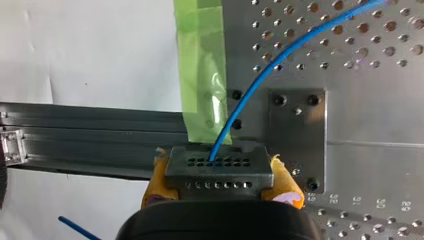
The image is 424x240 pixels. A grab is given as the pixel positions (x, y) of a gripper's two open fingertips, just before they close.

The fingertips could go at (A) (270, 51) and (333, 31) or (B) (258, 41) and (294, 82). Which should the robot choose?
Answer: B

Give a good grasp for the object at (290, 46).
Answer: [[282, 34], [302, 60]]

